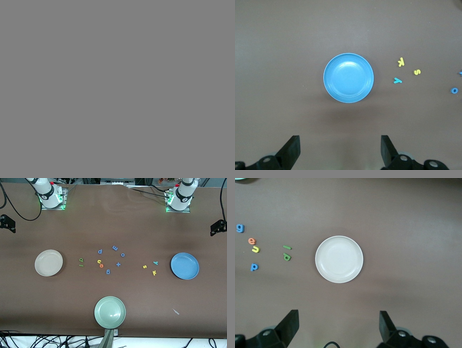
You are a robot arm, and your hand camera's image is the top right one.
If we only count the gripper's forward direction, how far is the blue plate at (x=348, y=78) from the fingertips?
About 15.8 in along the axis.
